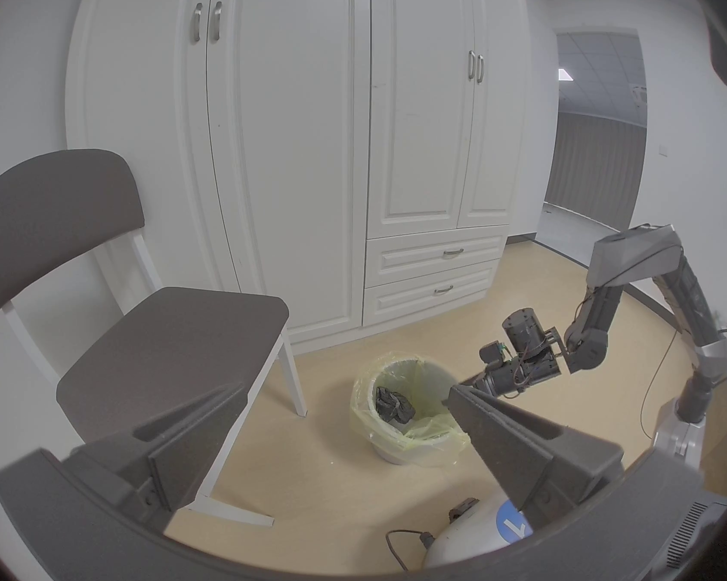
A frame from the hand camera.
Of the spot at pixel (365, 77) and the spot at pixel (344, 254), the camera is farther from the spot at pixel (344, 254).
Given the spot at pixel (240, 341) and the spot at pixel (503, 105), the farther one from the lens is the spot at pixel (503, 105).
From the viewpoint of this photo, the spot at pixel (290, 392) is 561 mm away.
